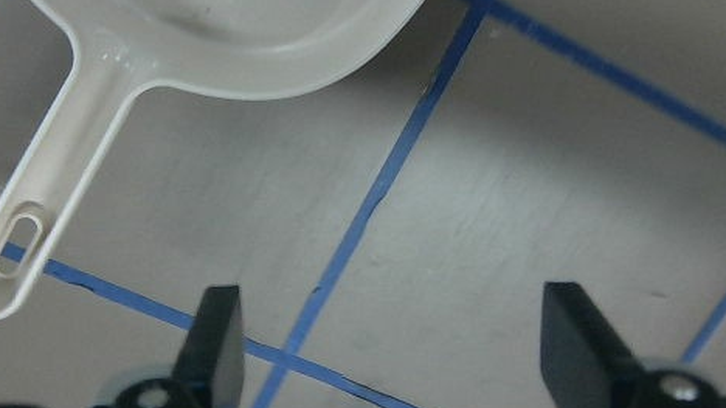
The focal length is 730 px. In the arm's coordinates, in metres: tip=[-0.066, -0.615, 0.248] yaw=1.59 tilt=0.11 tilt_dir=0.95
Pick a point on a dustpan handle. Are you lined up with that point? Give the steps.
Dustpan handle: pixel (72, 140)
Where the gripper would land: (332, 80)
Offset right in the picture ≈ -0.119 m
Offset up in the picture ≈ -0.008 m
Picture right, in the arm's axes = (cos(yaw), sin(yaw)) = (cos(1.59), sin(1.59)) = (-0.019, 1.000)
Picture up, in the arm's axes = (-sin(yaw), cos(yaw)) = (-1.000, -0.019)
Move = offset right × picture right + offset up × picture up = -0.119 × (-0.019, 1.000) + (-0.008) × (-1.000, -0.019) = (0.010, -0.119) m
Goal = tip + move = (-0.066, -0.615) + (0.010, -0.119) = (-0.056, -0.734) m
Length of the move = √(0.010² + (-0.119)²) = 0.119 m
Lined up (within 0.02 m)? 0.119 ≥ 0.02, so no
